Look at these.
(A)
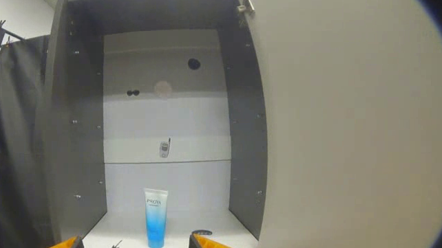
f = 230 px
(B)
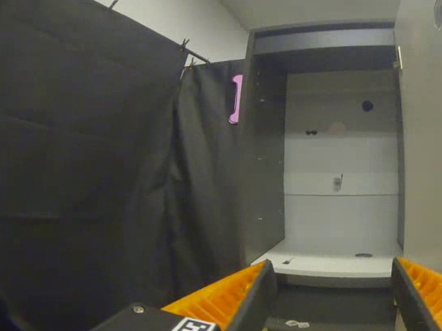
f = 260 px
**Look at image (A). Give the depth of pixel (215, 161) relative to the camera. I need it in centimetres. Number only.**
66.1

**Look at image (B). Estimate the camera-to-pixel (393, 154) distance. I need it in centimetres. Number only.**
25.8

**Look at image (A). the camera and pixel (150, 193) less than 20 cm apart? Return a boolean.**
False

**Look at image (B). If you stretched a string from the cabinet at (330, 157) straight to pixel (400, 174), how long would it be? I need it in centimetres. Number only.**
8.8

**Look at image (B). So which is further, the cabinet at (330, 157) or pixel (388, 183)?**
cabinet at (330, 157)

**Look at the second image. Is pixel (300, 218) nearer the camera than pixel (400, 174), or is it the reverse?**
pixel (400, 174)

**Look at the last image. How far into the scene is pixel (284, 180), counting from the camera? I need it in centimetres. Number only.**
32.5

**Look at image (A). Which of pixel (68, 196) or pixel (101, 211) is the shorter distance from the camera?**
pixel (68, 196)

